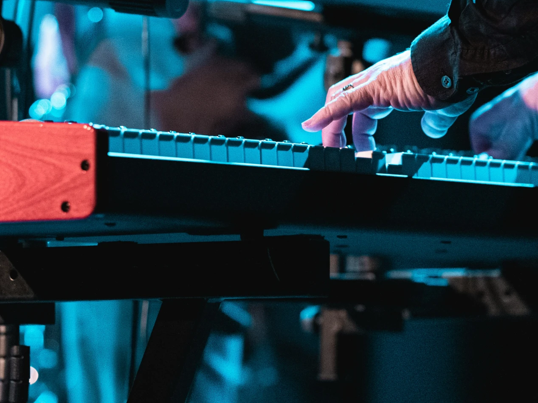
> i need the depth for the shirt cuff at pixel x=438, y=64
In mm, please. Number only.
1716
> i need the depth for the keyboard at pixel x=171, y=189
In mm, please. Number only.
1560
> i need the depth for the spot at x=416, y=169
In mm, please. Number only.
1750
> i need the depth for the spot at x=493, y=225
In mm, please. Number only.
1831
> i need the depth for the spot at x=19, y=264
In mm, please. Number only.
1762
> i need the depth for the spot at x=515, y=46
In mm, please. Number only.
1631
